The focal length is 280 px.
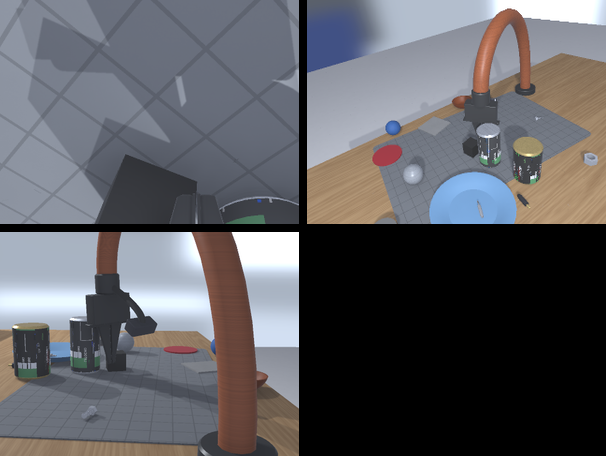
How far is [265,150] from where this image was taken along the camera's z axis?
129 millimetres

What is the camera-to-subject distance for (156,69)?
116 mm

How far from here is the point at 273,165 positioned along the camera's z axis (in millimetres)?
133

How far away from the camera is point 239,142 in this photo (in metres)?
0.129

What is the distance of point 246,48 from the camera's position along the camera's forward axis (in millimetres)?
103

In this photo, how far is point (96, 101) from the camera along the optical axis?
0.432 ft

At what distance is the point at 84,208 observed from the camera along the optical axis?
0.176 metres
